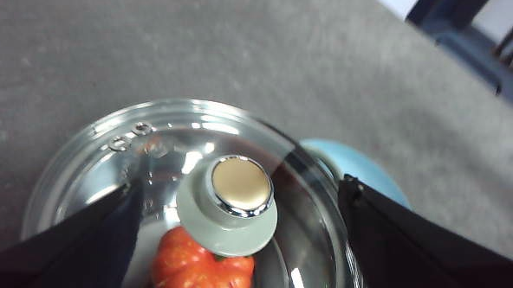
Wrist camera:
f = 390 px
wrist frame vert delta from the tool axis to the orange-red pumpkin located at [202, 278] - Down by 0.151 m.
sensor-to-orange-red pumpkin located at [202, 278] distance - 0.296 m.
side shift to align with the orange-red pumpkin located at [202, 278] - Left by 0.030 m.
